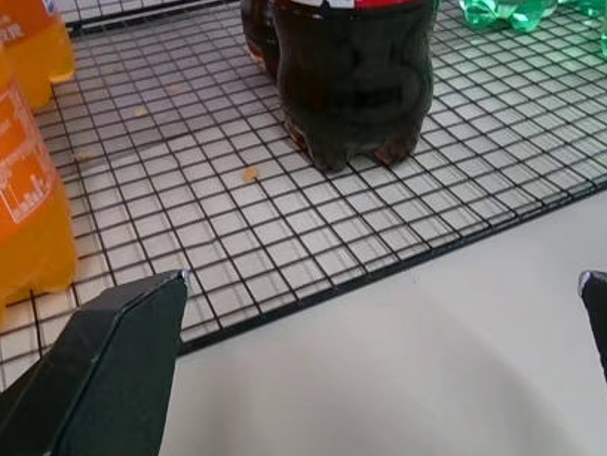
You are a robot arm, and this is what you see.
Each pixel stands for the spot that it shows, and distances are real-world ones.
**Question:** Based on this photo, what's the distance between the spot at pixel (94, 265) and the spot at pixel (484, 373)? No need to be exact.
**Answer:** 0.14m or so.

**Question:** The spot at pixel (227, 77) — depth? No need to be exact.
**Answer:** Its depth is about 0.32m.

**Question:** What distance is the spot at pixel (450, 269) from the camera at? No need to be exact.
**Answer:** Somewhere near 0.21m.

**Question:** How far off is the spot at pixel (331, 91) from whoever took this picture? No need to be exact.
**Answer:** Estimated at 0.22m.

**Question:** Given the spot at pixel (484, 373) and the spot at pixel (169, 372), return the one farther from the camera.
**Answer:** The spot at pixel (484, 373), it's more distant.

